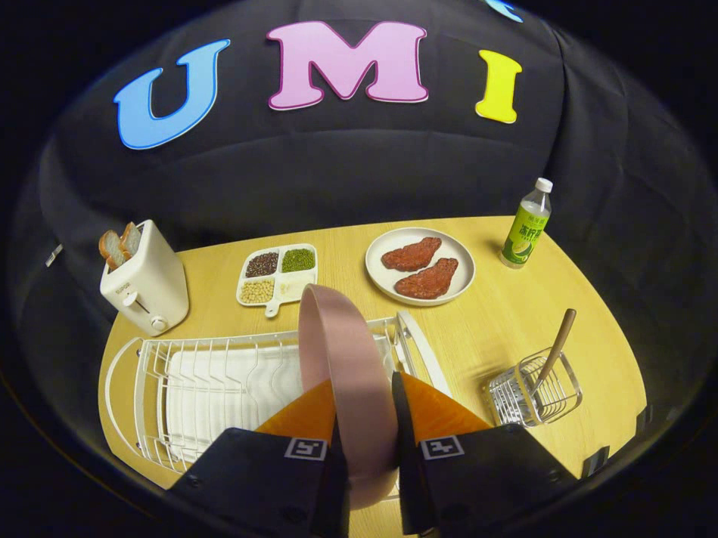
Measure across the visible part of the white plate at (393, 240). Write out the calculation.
True span ≈ 19.6 cm
Edges: (366, 266), (474, 266)
Apparent span = 474 - 366 = 108 px
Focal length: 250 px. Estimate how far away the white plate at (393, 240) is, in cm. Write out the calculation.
Distance = focal length · true span / apparent span = 250 · 19.6 / 108 = 45.4 cm
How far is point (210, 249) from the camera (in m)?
0.503
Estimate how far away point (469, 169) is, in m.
0.575
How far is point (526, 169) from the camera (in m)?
0.616
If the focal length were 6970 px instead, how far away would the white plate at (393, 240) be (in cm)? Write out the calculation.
Distance = focal length · true span / apparent span = 6970 · 19.6 / 108 = 1264.9 cm
